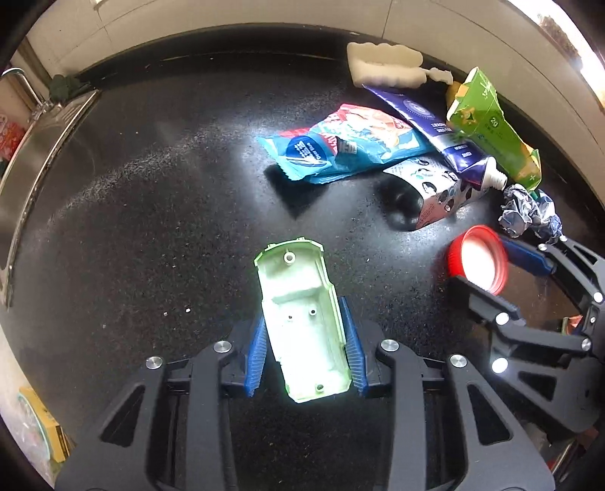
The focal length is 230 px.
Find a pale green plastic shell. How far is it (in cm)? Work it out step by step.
Pixel: (302, 324)
Endpoints: (267, 328), (341, 310)
Size in pixels = sqrt((341 - 267)^2 + (328 - 310)^2) = 76 px
Real size ≈ 3.4 cm
Distance from the camera = focal length * real size / size in pixels = 230 * 3.4 / 76 = 10.3 cm
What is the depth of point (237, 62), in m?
0.206
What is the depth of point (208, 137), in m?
0.167
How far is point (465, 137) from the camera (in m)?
0.141
